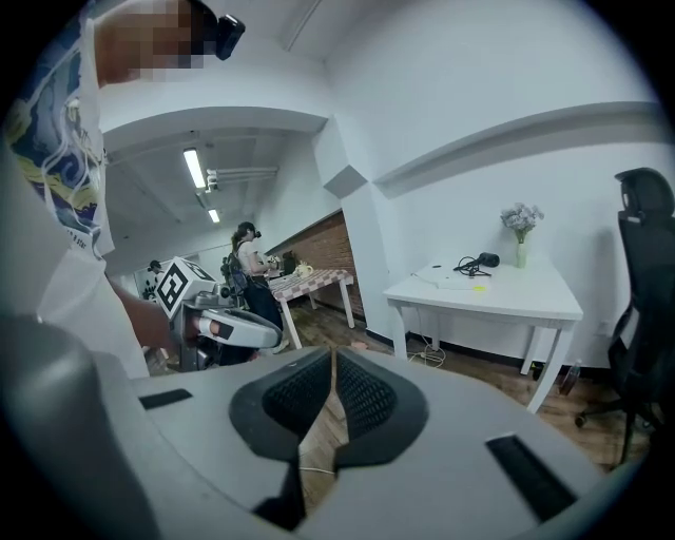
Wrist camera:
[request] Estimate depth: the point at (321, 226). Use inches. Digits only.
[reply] 97.0
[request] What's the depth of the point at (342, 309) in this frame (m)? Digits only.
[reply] 2.528
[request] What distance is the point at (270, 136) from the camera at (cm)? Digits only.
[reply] 231.4
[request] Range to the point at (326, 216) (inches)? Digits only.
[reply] 82.1
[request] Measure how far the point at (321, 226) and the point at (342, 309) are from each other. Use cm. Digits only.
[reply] 137.7
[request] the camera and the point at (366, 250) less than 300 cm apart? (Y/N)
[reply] Y
